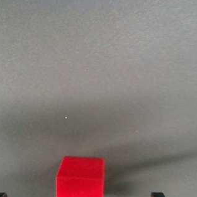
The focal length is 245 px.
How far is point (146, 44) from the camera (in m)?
0.182
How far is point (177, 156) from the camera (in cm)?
20.2
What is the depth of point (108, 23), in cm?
17.9
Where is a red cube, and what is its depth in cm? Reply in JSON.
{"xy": [80, 187], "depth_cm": 17.3}
